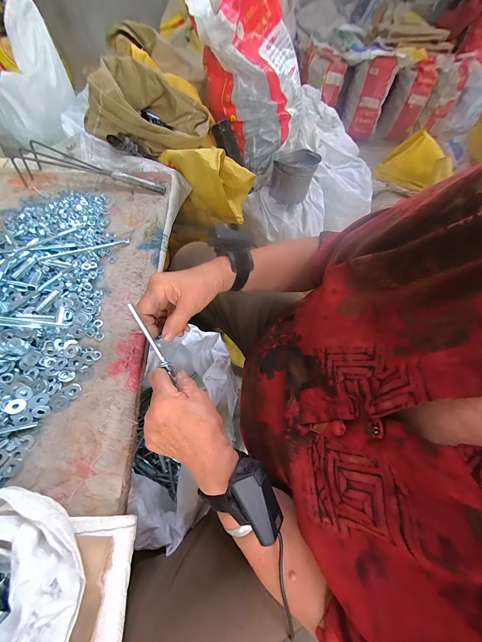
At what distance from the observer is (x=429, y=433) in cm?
16.5

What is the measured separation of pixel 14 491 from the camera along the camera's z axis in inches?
9.42

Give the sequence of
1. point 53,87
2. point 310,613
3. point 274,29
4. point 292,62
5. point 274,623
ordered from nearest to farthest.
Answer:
point 310,613 < point 274,623 < point 274,29 < point 292,62 < point 53,87

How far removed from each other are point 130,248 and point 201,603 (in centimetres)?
50.7

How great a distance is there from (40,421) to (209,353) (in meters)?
0.281

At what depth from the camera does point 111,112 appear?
57.2 cm

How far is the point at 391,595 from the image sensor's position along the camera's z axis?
0.163m

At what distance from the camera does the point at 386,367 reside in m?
0.195

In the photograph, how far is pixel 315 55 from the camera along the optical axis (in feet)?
5.486

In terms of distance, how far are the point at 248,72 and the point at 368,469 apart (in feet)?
3.118

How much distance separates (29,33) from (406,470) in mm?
1413

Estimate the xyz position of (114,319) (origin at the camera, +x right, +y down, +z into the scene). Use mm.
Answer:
(-201, -3, 378)

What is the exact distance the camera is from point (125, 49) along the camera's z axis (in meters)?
0.768

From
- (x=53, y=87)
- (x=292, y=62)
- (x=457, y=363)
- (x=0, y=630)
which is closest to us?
(x=457, y=363)

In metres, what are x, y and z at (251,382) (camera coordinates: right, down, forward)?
(0.015, 0.095, 0.365)

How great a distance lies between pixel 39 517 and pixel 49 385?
15.0 cm

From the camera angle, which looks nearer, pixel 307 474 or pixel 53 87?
pixel 307 474

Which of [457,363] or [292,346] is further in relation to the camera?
[292,346]

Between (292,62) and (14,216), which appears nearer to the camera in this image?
(14,216)

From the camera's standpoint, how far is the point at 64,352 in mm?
335

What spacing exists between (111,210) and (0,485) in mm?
480

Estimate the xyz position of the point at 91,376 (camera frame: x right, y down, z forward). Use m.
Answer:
(-0.208, 0.077, 0.331)

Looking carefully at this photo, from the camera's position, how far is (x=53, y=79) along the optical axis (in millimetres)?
847
